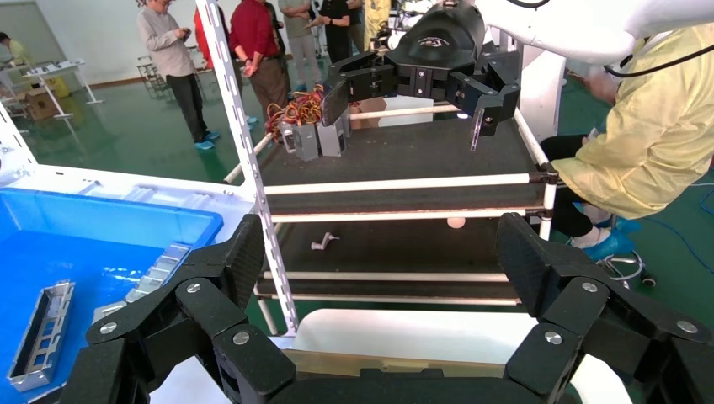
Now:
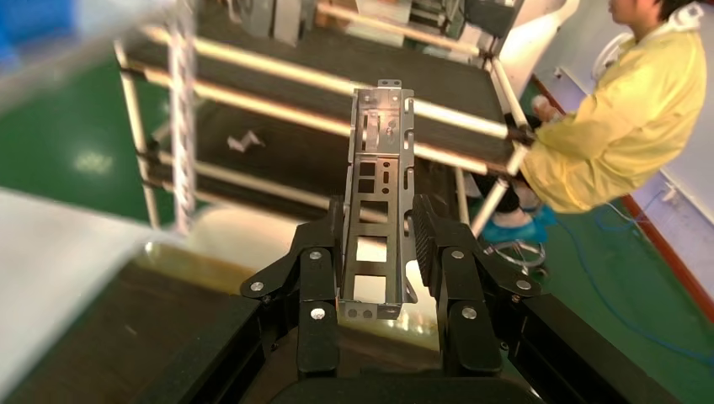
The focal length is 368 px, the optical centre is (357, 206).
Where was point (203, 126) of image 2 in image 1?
[287, 241]
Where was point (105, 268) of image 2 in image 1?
hidden
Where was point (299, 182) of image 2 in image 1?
[372, 263]
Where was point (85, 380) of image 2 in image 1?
out of view
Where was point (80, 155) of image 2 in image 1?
hidden
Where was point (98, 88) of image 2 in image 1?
hidden
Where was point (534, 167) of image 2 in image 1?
[587, 186]
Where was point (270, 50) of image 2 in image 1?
[322, 168]
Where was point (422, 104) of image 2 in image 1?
[451, 178]
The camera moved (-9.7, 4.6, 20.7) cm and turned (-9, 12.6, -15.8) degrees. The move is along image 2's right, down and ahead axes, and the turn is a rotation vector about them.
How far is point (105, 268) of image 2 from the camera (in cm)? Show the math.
Same point in image 1: hidden, so can't triangulate
Estimated depth: about 51.0 cm
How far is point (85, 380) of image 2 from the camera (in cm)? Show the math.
Same point in image 1: out of view, so can't triangulate
Estimated depth: about 33.8 cm
